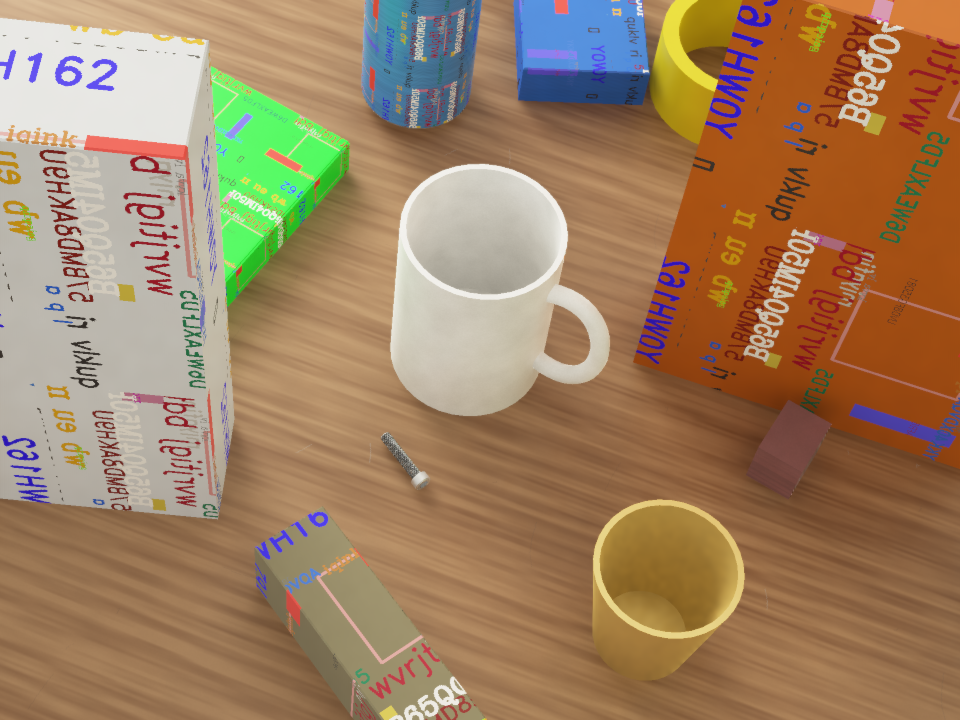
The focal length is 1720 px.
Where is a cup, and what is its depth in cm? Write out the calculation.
Location: (661, 586)
Edge pixels: (667, 675), (670, 500)
Size in the image = sqrt((670 - 667)**2 + (675 - 500)**2) = 175 px
True size ~ 8.8 cm
Depth = focal length * true size / size in the image = 1720 * 8.8 / 175 = 86.5 cm
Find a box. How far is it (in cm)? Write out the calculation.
Location: (581, 51)
Edge pixels: (516, 52), (647, 52)
Size in the image = 647 - 516 = 131 px
True size ~ 7.9 cm
Depth = focal length * true size / size in the image = 1720 * 7.9 / 131 = 103.7 cm
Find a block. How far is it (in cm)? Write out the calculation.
Location: (788, 449)
Edge pixels: (766, 486), (810, 412)
Size in the image = sqrt((810 - 766)**2 + (486 - 412)**2) = 86 px
True size ~ 4.5 cm
Depth = focal length * true size / size in the image = 1720 * 4.5 / 86 = 90.0 cm
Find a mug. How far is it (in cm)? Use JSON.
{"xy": [485, 255], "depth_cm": 93.4}
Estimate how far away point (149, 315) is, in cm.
72.1
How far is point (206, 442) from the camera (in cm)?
80.9
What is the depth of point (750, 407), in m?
0.940
